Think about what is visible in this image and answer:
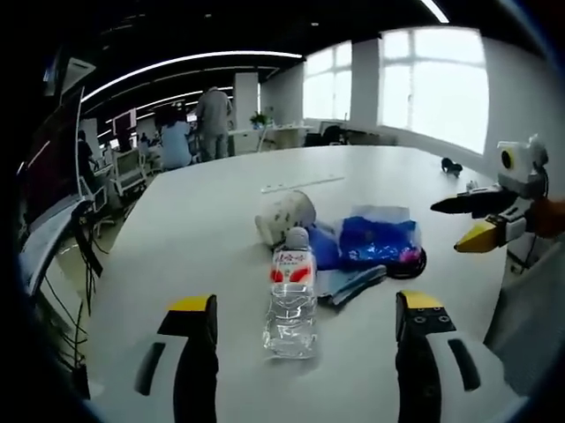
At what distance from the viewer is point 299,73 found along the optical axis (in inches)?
148.68

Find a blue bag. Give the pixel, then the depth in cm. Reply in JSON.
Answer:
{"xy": [378, 241], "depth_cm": 27.4}

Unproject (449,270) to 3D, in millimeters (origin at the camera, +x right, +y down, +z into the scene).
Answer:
(260, 93, 239)

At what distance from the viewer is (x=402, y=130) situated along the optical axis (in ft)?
7.12

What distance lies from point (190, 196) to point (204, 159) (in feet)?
7.38

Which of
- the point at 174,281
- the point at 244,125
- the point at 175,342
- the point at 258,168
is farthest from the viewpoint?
the point at 244,125

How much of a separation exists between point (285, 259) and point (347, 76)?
3.77 m

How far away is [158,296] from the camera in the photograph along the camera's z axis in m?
0.20

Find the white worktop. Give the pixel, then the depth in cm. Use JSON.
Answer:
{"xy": [202, 220], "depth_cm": 38.4}

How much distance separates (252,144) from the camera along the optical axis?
296.3cm

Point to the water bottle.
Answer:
(290, 300)

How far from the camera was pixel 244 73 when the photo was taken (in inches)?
165.50

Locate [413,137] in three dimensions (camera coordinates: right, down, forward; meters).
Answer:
(1.548, -1.089, 2.051)

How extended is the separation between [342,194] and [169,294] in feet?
1.51

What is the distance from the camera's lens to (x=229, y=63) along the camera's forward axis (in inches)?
135.11

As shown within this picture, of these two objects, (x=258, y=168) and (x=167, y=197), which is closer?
(x=167, y=197)

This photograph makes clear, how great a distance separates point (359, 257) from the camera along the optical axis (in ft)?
0.83

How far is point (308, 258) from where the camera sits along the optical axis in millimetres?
206

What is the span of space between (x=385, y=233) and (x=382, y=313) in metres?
0.13

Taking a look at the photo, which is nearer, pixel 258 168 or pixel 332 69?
pixel 258 168
